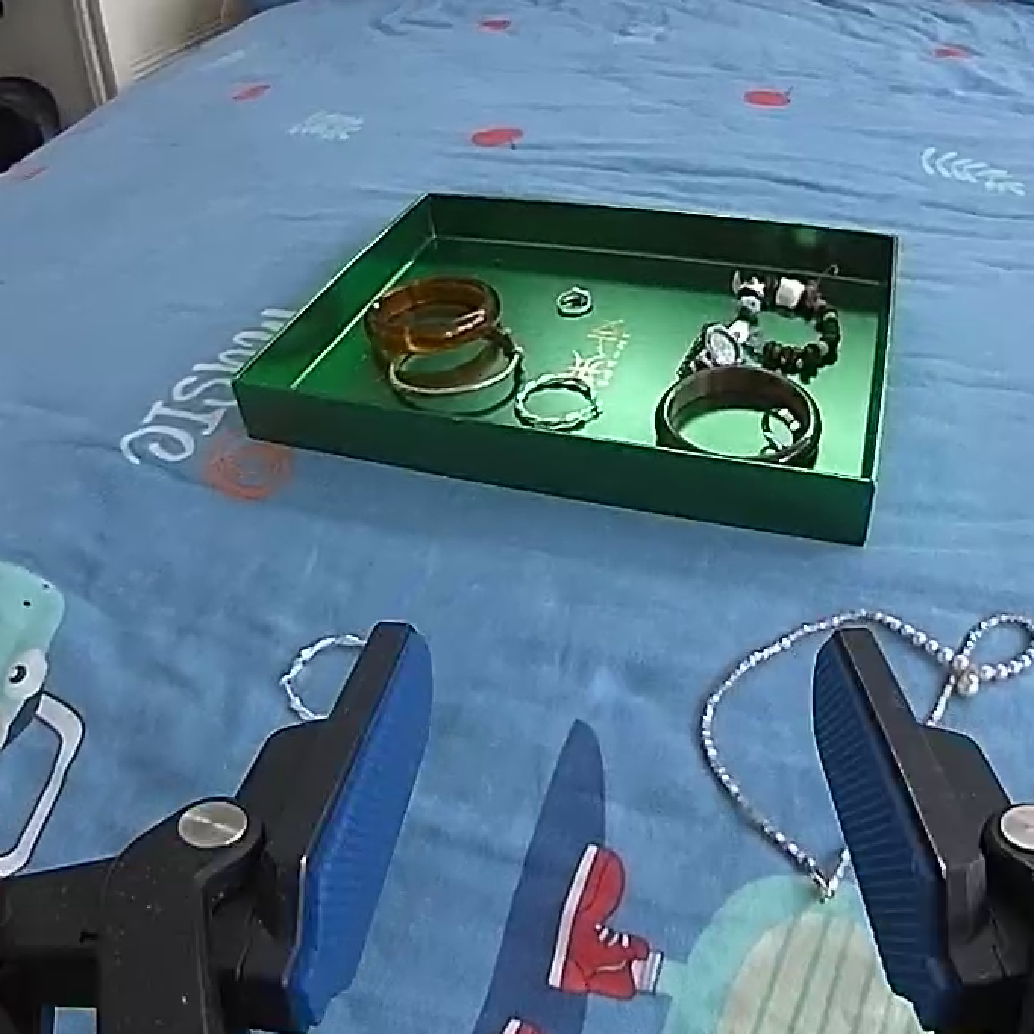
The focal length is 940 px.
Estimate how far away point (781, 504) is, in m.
0.368
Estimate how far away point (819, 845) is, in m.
0.265
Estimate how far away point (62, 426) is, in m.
0.459
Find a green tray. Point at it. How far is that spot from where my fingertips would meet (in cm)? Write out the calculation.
Where the fingertips would meet: at (630, 660), depth ≈ 12.9 cm
Green tray: at (655, 275), depth ≈ 55.1 cm
Forward = object depth - fingertip depth = 55.1 - 12.9 = 42.2 cm
Right of the fingertips ≈ 1.8 cm
Down from the fingertips ≈ -11.2 cm
Total distance = √(forward² + right² + down²) = √(42.2² + 1.8² + (-11.2)²) = 43.7 cm
